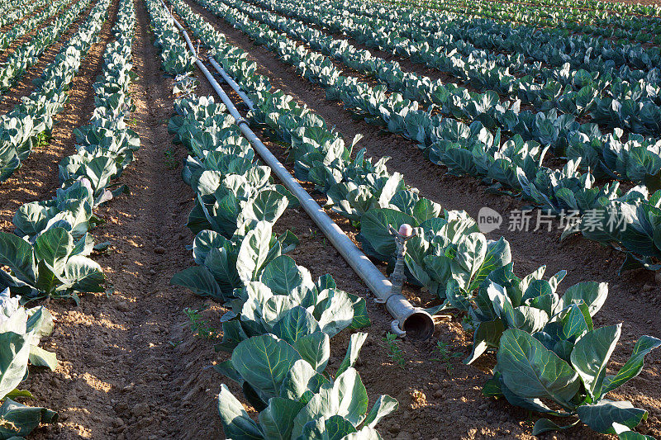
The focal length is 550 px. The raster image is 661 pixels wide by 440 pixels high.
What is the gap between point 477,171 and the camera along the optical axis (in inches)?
227

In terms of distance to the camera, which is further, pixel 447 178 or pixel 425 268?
pixel 447 178

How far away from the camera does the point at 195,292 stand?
3527 millimetres

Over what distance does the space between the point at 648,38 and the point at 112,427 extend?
1667 centimetres

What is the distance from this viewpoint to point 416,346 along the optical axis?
3.21 meters

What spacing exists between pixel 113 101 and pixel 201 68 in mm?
4507

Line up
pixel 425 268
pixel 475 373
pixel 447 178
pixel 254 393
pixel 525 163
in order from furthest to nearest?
pixel 447 178
pixel 525 163
pixel 425 268
pixel 475 373
pixel 254 393

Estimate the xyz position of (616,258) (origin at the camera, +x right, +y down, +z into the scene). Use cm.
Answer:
(224, 30, 431)

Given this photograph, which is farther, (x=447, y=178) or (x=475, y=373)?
(x=447, y=178)

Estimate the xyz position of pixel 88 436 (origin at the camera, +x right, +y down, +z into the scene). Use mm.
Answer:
(-1140, 1021, 2594)

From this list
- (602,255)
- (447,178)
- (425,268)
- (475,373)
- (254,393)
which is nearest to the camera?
(254,393)

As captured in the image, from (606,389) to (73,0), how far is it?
117 feet

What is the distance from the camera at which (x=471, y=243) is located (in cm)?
323

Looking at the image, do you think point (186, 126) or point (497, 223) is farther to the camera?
point (186, 126)

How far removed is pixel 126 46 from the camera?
1360 cm

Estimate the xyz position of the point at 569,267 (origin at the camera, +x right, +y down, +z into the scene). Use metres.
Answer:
(1.93, 0.38, 4.43)

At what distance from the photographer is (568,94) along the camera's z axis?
7859mm

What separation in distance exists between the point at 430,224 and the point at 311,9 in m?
21.5

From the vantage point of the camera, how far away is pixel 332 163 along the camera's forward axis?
5.30m

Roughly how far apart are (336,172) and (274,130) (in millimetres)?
2398

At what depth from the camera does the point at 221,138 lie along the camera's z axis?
5.97 m

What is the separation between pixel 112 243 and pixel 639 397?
3923 millimetres

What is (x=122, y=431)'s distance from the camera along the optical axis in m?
2.68
